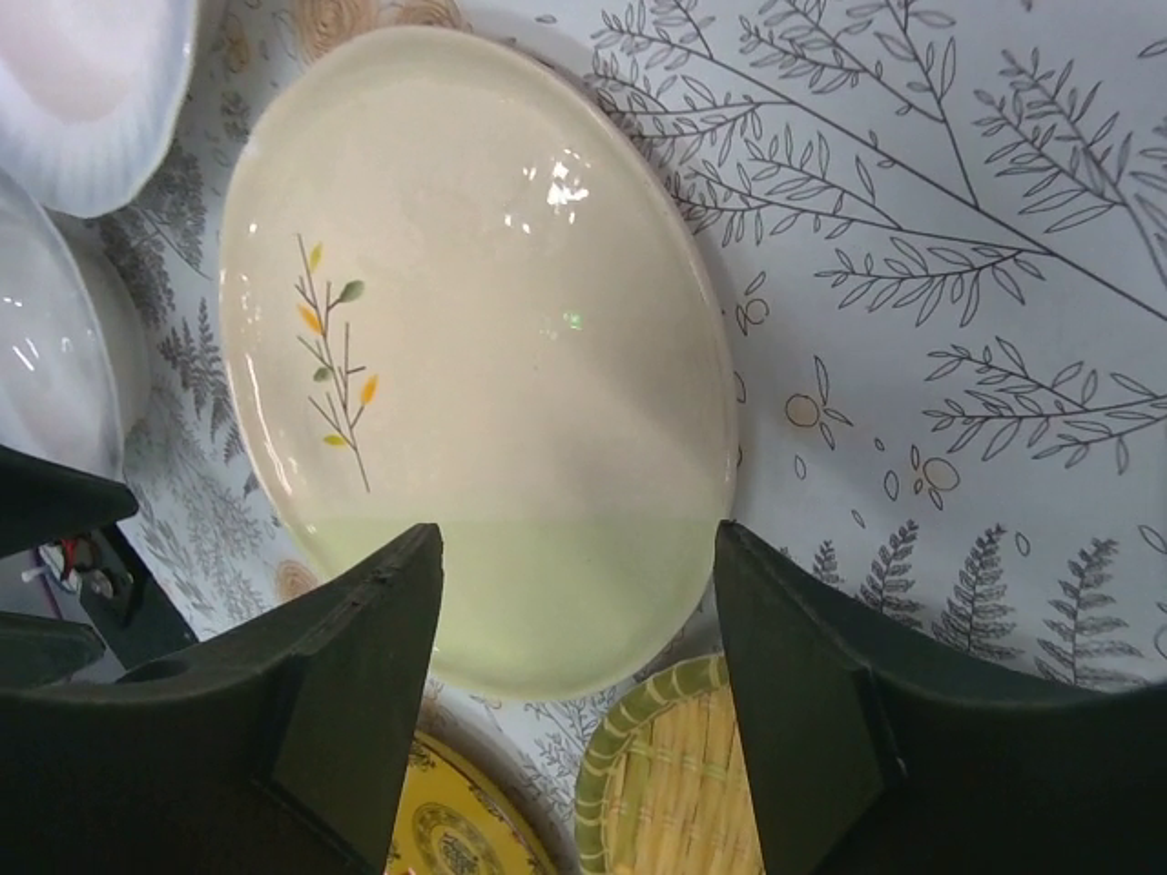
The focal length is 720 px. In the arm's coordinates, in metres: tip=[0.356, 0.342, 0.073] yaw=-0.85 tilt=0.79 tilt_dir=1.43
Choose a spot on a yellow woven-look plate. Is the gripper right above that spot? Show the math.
Yellow woven-look plate: at (662, 792)
Going straight down, the gripper lands at: (693, 464)
Gap right in the image ≈ 0.001 m
Gap up in the image ≈ -0.099 m
Image right, in the arm's axes = (cos(yaw), sin(yaw)) = (cos(-0.85), sin(-0.85)) = (0.660, -0.751)
Image up, in the arm's axes = (-sin(yaw), cos(yaw)) = (0.751, 0.660)
Move = gap right · image right + gap up · image up = 0.001 · (0.660, -0.751) + (-0.099) · (0.751, 0.660) = (-0.074, -0.066) m
Target = tip + move = (0.356, 0.342) + (-0.074, -0.066) = (0.282, 0.276) m
Length of the move = √((-0.074)² + (-0.066)²) = 0.099 m
Lined up (within 0.02 m)? 0.099 ≥ 0.02, so no
